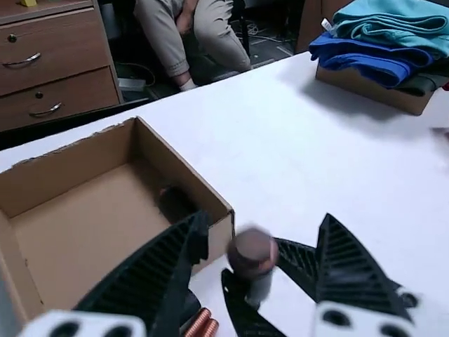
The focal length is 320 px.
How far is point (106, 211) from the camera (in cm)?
28.9
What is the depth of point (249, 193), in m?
0.310
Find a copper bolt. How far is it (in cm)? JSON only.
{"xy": [203, 316], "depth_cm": 22.5}
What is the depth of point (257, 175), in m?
0.326
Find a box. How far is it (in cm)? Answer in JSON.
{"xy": [348, 78], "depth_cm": 41.6}
